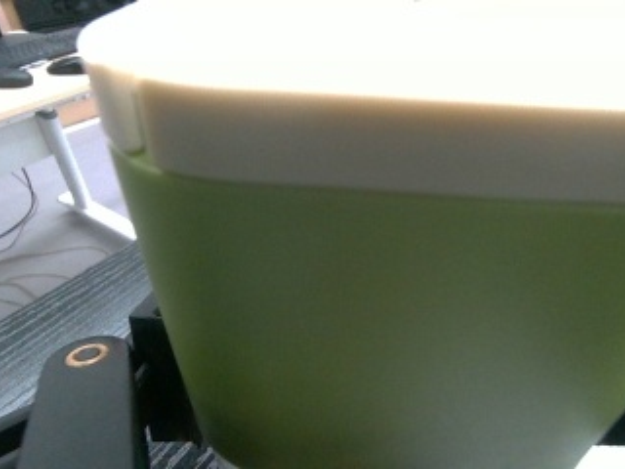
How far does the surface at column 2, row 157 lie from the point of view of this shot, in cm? About 134.4 cm
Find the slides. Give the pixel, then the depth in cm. I don't see any slides in this image.
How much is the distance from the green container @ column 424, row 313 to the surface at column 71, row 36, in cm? About 156.2 cm
